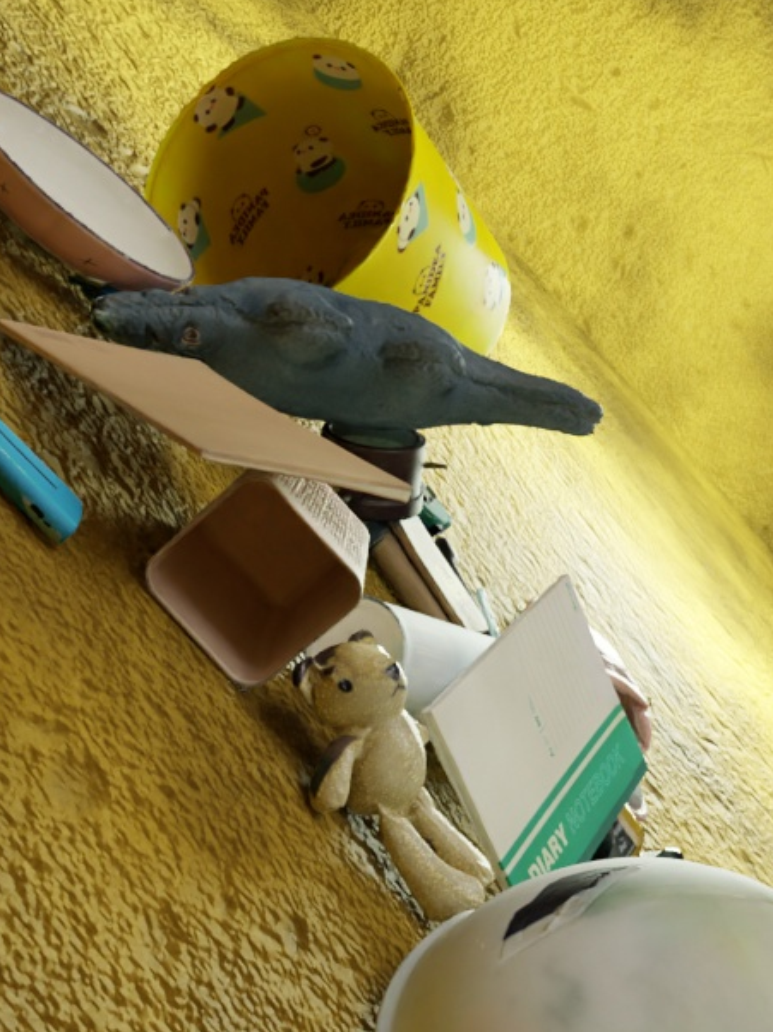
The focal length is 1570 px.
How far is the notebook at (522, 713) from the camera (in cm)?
97.3
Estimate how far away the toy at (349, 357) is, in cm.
106.4
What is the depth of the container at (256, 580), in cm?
86.4
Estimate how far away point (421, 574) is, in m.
1.131
